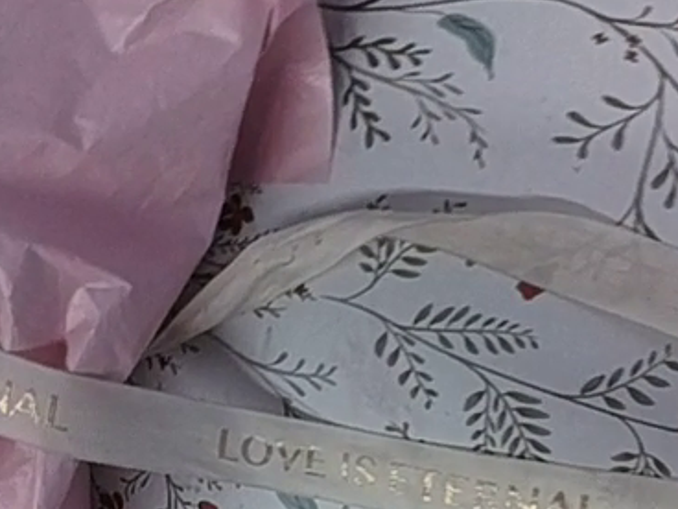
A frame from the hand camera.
What distance separates the spot at pixel (597, 460) from the camera, in centimetres?
Answer: 14.9 centimetres
Say the depth of the spot at pixel (56, 343). Answer in centimetres.
Answer: 16.0 centimetres
How far off is the spot at pixel (524, 83) from the spot at pixel (56, 343), in centimetres?
Answer: 15.1 centimetres
How far does the camera sit from the spot at pixel (494, 360), in centimetres?
Answer: 16.5 centimetres
For this image, determine the depth of the spot at pixel (190, 229). Answer in centimetres.
Answer: 18.4 centimetres
How long would a straight line from the spot at pixel (190, 229) to the spot at pixel (494, 360) be, in centimetres?
Answer: 9.6 centimetres
